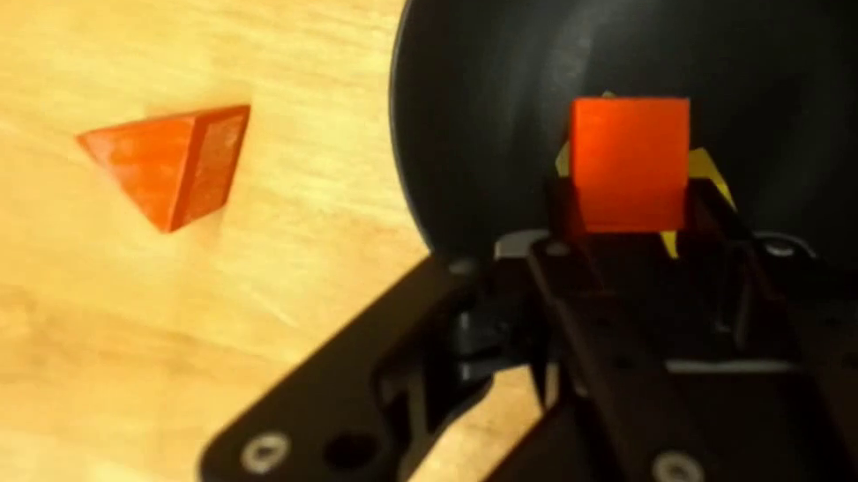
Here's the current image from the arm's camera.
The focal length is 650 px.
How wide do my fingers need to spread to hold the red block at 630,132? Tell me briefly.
Somewhere near 0.03 m.
